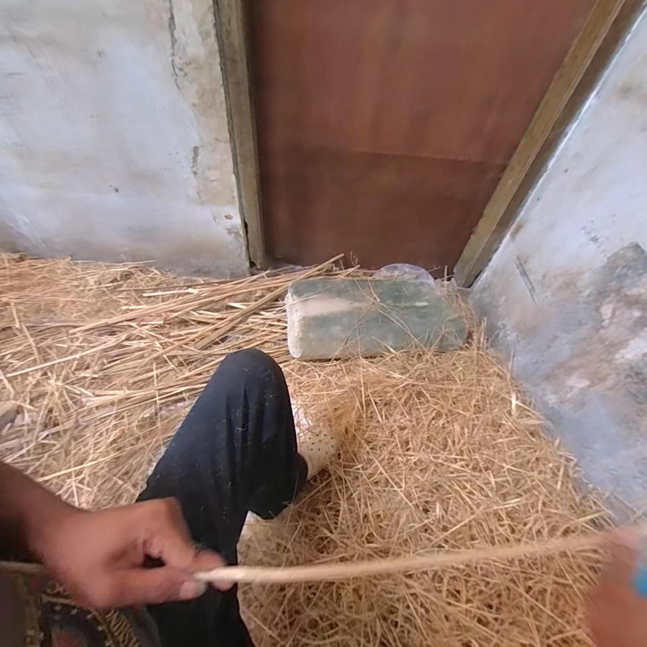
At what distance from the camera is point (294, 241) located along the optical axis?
1.324 m

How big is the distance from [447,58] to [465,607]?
49.00 inches

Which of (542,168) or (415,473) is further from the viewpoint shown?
(542,168)

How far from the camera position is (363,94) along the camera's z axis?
0.935m

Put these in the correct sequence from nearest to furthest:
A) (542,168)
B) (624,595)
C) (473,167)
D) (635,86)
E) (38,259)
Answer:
(624,595), (635,86), (542,168), (473,167), (38,259)

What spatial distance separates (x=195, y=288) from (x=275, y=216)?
42.6 cm

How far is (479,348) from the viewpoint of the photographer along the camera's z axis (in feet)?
3.553

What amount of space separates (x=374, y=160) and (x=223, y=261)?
2.200 ft

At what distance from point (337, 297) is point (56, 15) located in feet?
3.241

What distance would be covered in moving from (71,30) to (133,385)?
907 millimetres

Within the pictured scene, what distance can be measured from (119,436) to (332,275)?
91.6cm

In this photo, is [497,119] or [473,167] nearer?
[497,119]

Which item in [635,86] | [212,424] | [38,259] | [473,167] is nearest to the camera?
[212,424]

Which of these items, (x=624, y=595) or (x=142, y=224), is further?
(x=142, y=224)

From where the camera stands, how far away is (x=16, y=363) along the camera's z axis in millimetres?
970

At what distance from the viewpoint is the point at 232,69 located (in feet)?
2.649

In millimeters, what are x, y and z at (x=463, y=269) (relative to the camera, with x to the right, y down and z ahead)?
(569, -220, 1284)

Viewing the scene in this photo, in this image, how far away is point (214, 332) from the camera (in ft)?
3.576

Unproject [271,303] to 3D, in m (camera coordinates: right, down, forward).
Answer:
(-0.196, -0.076, 1.192)

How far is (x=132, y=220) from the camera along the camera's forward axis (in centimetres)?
113.5

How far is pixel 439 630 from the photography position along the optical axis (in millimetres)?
552

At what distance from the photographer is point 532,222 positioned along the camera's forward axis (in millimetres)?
975

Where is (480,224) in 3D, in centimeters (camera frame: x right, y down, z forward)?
(57.1, -36.1, 114.8)
